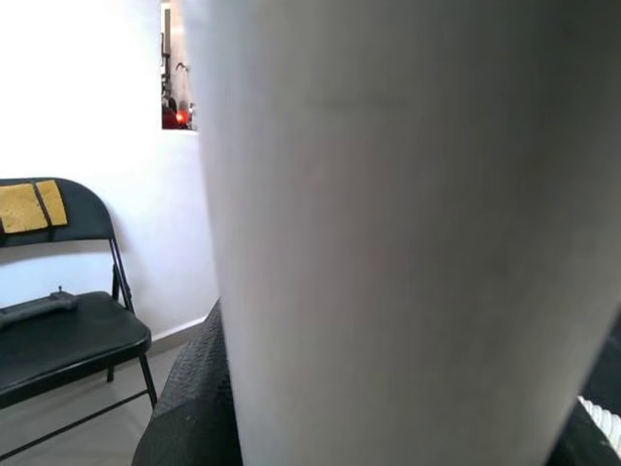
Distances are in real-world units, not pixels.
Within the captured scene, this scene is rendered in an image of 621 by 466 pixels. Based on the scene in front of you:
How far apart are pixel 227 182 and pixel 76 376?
1000mm

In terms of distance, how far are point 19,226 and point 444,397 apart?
1220 millimetres

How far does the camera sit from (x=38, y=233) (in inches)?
40.79

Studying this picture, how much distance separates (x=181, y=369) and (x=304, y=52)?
57mm

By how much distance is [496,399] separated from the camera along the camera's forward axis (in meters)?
0.060

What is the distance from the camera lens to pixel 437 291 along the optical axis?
5.5 centimetres

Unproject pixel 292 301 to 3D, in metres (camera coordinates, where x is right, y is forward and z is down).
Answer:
(-0.003, 0.059, 0.011)

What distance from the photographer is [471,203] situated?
53mm

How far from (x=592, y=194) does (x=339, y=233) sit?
0.112 ft

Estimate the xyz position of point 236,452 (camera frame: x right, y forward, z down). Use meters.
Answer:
(-0.013, 0.067, 0.039)

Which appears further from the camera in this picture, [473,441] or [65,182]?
[65,182]

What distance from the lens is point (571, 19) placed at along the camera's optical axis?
0.156 feet

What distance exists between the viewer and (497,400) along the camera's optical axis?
0.060 metres

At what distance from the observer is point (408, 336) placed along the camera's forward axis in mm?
57

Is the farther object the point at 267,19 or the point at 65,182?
the point at 65,182

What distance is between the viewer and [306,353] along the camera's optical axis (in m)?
0.061

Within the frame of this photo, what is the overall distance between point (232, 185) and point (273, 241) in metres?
0.011

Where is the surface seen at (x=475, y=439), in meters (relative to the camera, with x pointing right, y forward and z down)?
(0.027, 0.063, 0.034)

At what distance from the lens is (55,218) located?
1.060m

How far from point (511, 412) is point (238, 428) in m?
0.046

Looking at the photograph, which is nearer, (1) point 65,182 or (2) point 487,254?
(2) point 487,254
